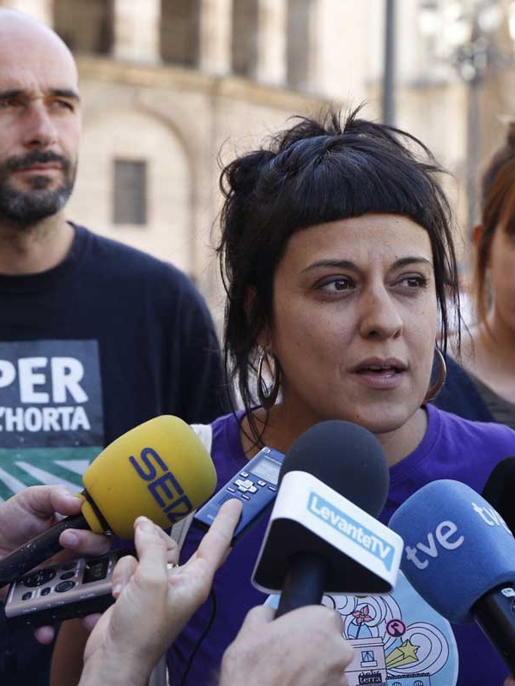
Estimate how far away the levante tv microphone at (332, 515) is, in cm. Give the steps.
Edge pixels: (319, 423), (319, 604)
Physical size across the view ≈ 23.3 cm
Apparent size = 604 − 423 = 181 px
Focal length ≈ 1240 px
Distance = focal length × physical size / apparent size = 1240 × 23.3 / 181 = 159.6 cm
